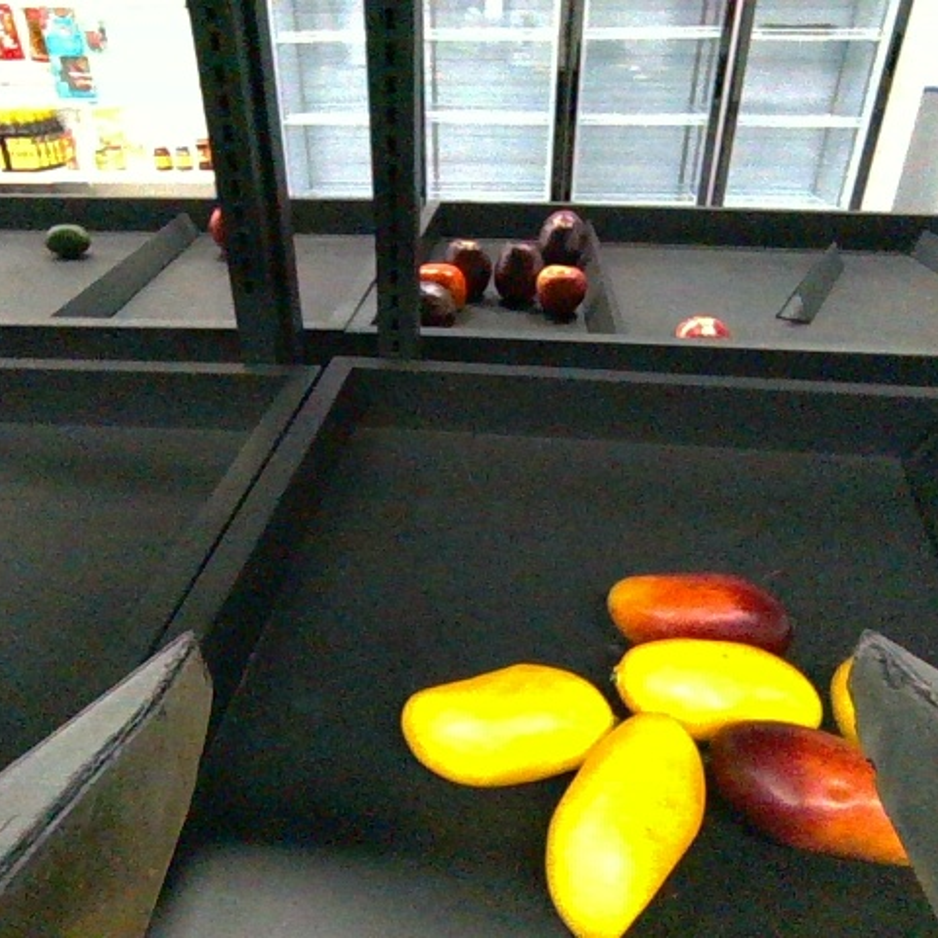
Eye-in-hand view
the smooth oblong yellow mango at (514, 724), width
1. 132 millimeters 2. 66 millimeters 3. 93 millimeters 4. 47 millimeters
2

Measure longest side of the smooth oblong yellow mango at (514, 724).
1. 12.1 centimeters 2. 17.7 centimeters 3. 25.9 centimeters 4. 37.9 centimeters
1

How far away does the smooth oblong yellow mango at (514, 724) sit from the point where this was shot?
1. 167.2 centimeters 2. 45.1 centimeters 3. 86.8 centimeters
2

